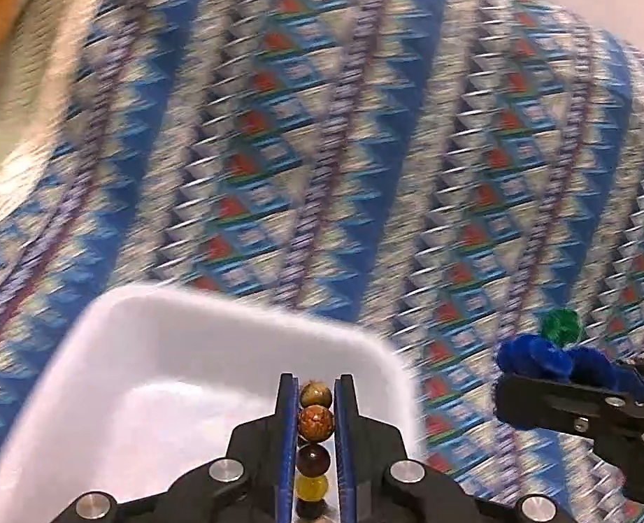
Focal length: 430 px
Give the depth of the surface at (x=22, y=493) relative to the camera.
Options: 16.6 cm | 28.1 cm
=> 16.6 cm
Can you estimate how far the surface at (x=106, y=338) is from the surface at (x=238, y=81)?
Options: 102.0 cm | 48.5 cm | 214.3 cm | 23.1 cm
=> 23.1 cm
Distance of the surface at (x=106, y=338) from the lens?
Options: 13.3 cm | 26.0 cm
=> 26.0 cm
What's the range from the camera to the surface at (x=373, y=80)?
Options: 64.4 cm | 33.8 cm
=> 33.8 cm
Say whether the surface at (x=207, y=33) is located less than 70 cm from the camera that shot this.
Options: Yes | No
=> Yes
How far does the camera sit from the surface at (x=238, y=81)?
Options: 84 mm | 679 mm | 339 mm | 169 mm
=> 339 mm
